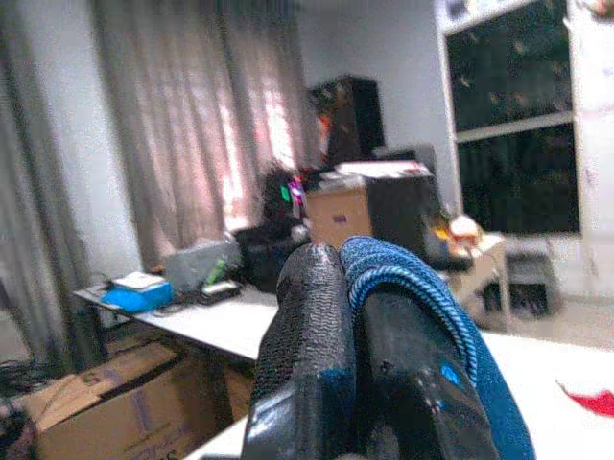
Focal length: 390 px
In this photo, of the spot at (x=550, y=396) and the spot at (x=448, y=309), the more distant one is the spot at (x=550, y=396).
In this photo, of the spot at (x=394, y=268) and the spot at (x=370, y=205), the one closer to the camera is the spot at (x=394, y=268).
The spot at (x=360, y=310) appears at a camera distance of 69 mm.
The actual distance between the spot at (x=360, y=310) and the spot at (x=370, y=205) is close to 922 mm.
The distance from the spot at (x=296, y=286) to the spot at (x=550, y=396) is 662 mm.
